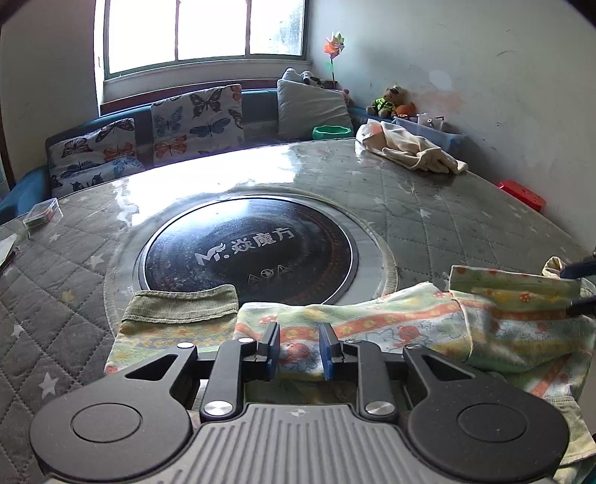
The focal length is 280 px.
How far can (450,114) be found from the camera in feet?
4.771

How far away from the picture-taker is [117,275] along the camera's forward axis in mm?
239

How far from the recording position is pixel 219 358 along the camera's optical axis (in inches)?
3.29

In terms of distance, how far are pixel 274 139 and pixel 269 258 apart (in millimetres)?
1709

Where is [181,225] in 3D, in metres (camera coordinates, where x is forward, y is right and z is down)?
(0.318, -0.146, -0.047)

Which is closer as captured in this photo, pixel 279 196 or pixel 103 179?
pixel 279 196

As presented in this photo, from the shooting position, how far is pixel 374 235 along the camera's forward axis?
314 millimetres

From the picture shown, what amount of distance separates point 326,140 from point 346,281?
19.93 inches

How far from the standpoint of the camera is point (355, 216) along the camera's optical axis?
1.148ft

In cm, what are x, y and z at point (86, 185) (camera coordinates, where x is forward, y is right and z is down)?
(110.9, -114.6, -41.7)

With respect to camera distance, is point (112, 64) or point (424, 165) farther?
point (112, 64)

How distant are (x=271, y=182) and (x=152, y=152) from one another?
144.1cm

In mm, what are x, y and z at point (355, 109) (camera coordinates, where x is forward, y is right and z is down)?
(1962, 440, -1242)

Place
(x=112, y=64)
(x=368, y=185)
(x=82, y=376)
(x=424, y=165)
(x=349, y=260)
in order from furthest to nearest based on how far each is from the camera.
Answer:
(x=112, y=64), (x=424, y=165), (x=368, y=185), (x=349, y=260), (x=82, y=376)

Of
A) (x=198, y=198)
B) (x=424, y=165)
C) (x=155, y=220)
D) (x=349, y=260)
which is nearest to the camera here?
(x=349, y=260)

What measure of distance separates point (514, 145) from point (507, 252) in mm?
1465

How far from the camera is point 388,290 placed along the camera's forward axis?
0.801 ft

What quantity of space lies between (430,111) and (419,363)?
2.052 metres

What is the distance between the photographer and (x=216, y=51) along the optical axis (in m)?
1.943

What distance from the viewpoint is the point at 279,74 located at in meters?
2.272

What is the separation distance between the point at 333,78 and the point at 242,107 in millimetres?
1121

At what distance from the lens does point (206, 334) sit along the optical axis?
19.6 centimetres

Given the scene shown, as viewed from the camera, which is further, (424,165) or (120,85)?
(120,85)
